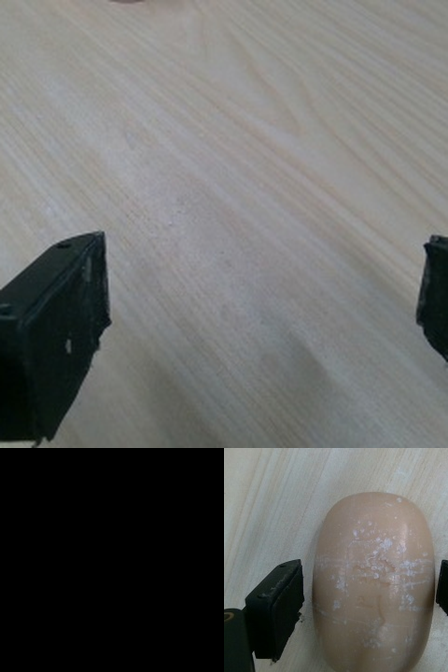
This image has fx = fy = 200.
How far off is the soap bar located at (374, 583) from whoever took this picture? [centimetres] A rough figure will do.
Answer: 9 centimeters or so.
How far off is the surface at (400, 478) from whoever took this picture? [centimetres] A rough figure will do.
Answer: 11 centimeters or so.
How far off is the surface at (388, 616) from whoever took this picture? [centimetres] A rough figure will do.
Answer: 9 centimeters or so.
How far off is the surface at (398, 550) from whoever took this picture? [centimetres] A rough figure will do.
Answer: 9 centimeters or so.
